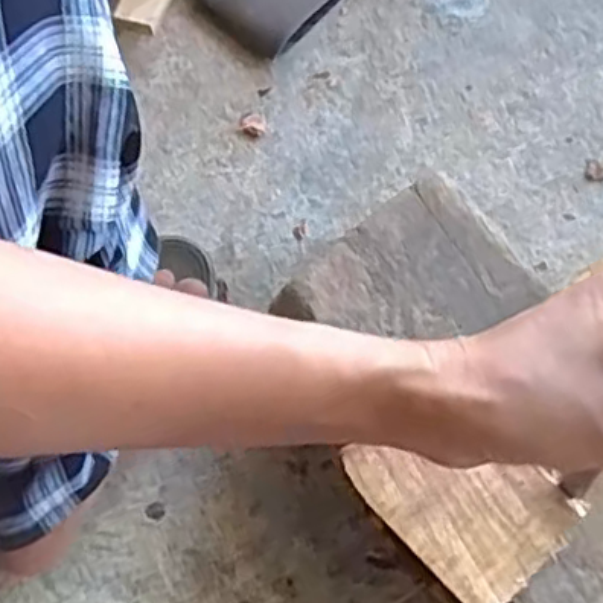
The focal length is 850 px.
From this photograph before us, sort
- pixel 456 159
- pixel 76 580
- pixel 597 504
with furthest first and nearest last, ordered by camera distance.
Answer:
pixel 456 159, pixel 76 580, pixel 597 504

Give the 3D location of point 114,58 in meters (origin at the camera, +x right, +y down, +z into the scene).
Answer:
(-0.080, -0.104, 0.354)

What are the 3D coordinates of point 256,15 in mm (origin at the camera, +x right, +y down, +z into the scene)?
(-39, -246, 709)

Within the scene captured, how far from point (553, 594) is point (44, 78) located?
385mm

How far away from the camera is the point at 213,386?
0.284 meters

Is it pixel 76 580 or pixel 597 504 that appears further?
pixel 76 580

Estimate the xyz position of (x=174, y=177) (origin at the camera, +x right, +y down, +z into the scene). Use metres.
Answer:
(-0.106, -0.104, 0.700)

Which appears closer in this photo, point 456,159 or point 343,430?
point 343,430

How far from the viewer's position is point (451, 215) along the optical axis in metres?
0.545

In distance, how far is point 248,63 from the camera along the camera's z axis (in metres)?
0.725

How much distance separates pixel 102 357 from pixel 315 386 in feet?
0.233

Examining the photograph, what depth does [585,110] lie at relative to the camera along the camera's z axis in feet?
2.346

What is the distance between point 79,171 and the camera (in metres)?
0.367

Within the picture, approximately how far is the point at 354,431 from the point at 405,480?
0.194m

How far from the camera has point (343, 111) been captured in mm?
717

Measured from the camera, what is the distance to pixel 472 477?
48.2cm

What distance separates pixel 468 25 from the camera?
2.401 ft

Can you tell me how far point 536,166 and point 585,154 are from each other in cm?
4.3

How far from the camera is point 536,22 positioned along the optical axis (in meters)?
0.730

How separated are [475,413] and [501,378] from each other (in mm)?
15

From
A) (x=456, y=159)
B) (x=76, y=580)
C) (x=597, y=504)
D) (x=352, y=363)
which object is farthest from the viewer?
(x=456, y=159)

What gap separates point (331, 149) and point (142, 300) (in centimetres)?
45.1

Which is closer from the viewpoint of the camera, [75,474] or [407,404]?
[407,404]
